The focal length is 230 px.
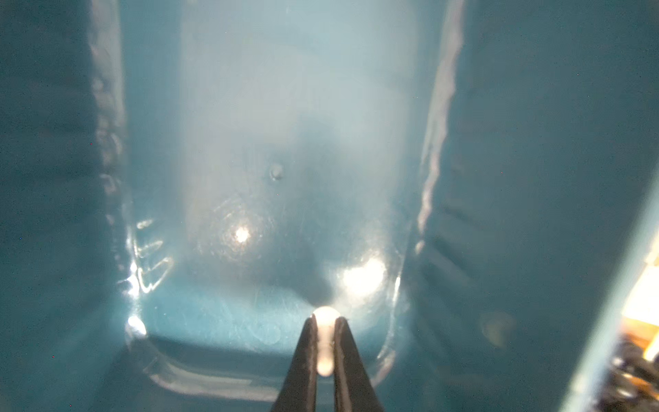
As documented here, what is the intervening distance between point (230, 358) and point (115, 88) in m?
0.13

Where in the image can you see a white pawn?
(325,315)

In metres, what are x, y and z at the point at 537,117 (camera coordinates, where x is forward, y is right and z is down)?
(0.062, 0.056, -0.022)

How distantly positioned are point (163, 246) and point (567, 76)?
5.95 inches

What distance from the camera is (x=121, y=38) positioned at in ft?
0.28

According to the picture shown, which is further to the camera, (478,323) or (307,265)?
(307,265)

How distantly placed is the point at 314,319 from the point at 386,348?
52mm

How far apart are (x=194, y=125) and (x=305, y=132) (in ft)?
0.15

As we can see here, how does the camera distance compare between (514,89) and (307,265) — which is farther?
(307,265)

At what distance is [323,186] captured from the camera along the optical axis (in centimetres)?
10.1

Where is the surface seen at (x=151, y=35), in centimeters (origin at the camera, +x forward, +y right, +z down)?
(8.6, -6.8, -6.1)

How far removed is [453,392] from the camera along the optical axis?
0.09 meters

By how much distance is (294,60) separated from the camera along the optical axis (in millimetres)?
89

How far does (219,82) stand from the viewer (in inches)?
3.57

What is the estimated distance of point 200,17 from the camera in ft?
0.28

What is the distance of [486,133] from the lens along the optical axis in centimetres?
7.9

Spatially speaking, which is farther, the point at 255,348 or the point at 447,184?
the point at 255,348

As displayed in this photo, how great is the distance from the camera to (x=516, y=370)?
6.6 cm
